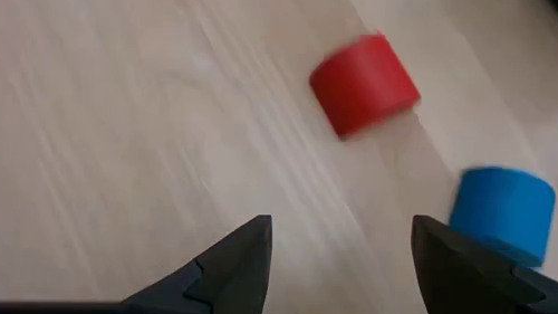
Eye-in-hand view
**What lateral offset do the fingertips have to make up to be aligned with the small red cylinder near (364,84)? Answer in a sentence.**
Measured sideways from the fingers, the position of the small red cylinder near (364,84) is 0.011 m to the right.

